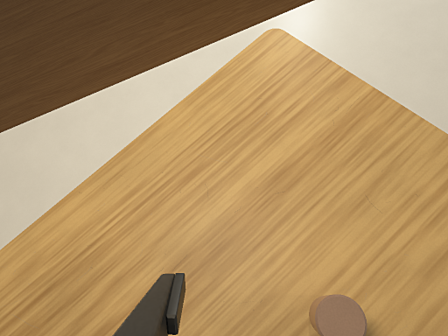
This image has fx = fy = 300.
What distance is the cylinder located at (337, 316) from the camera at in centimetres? 14.9
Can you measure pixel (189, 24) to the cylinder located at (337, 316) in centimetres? 158.9
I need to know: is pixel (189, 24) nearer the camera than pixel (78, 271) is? No
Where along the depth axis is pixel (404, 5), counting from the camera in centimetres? 27.7
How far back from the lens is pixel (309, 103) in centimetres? 25.3
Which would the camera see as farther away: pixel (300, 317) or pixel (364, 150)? pixel (364, 150)
